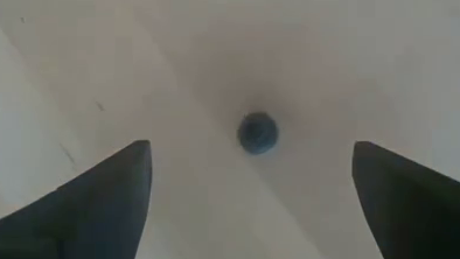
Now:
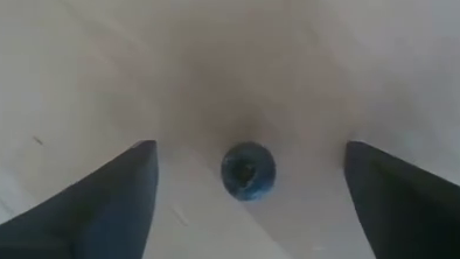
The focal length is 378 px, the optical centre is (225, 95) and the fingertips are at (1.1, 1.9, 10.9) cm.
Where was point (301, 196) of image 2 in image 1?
[297, 155]
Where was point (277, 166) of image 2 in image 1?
[280, 130]
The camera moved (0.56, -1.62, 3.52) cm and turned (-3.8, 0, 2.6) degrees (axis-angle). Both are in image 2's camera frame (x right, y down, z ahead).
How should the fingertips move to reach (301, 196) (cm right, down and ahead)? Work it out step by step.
Same point in image 1: (297, 155)
Lens distortion: small
With the camera's turn undone = (297, 155) rotated by (3.8, 0, -2.6) degrees = (298, 126)
Parallax in y = 126 − 196 = -70 px
Pixels from centre = 126 − 95 = 31 px
Depth = (focal length × move down − pixels from centre × move ahead) ÷ parallax = (378 × (-1.62) − 31 × 3.52) ÷ (-70) = (-612.36 − 109.12) ÷ (-70) = -721.48 ÷ (-70) = 10.3 cm
Right of the camera = (x − centre x) × depth ÷ focal length = (301 − 225) × 10.3 ÷ 378 = 2.1 cm
Down from the camera = (y − centre y) × depth ÷ focal length = (196 − 95) × 10.3 ÷ 378 = 2.8 cm
Offset = (right, down, depth) − fingertips = (2.1, 2.8, 10.3) − (1.1, 1.9, 10.9) = (1.0, 0.9, -0.6) cm
If I closed now, would that point be between the fingertips? yes
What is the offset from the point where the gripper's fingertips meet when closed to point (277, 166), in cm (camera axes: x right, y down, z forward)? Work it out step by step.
Same point in image 1: (280, 130)
Lens distortion: small
With the camera's turn undone = (280, 130) rotated by (3.8, 0, -2.6) degrees = (281, 102)
Parallax in y = 102 − 166 = -64 px
Pixels from centre = 102 − 95 = 7 px
Depth = (focal length × move down − pixels from centre × move ahead) ÷ parallax = (378 × (-1.62) − 7 × 3.52) ÷ (-64) = (-612.36 − 24.64) ÷ (-64) = -637 ÷ (-64) = 10.0 cm
Right of the camera = (x − centre x) × depth ÷ focal length = (277 − 225) × 10.0 ÷ 378 = 1.4 cm
Down from the camera = (y − centre y) × depth ÷ focal length = (166 − 95) × 10.0 ÷ 378 = 1.9 cm
Offset = (right, down, depth) − fingertips = (1.4, 1.9, 10.0) − (1.1, 1.9, 10.9) = (0.3, 0.0, -0.9) cm
If I closed now, would that point be between the fingertips? yes
